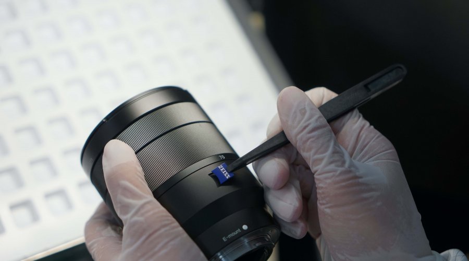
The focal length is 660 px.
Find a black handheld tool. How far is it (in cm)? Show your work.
Location: (332, 109)
Edges: (229, 169), (405, 69)
Size in the image = √((405 − 229)² + (169 − 69)²) = 202 px
True size ≈ 12.0 cm
Distance = focal length × true size ÷ size in the image = 660 × 12.0 ÷ 202 = 39.2 cm
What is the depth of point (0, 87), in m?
0.476
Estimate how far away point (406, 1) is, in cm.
55.5
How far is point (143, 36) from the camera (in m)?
0.528
